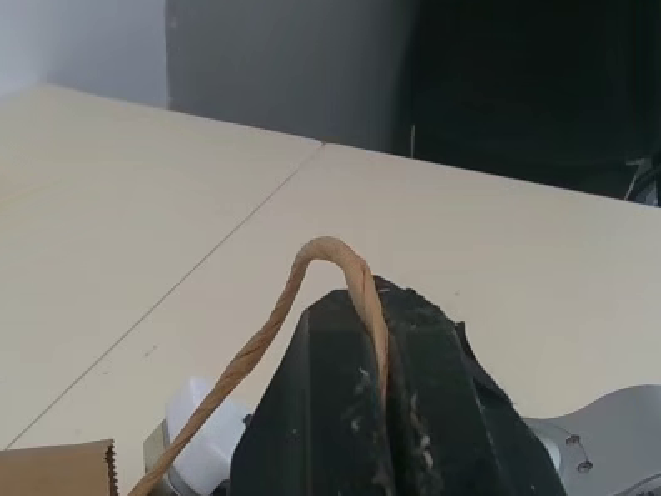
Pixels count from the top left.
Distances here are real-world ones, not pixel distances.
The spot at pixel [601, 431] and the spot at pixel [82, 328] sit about 311 millimetres from each other.
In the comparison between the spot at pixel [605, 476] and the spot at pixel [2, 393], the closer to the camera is the spot at pixel [605, 476].
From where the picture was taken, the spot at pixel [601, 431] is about 214 millimetres away.
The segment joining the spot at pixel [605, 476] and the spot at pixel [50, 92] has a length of 763 millimetres.
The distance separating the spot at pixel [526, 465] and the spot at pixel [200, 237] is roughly 479 millimetres.
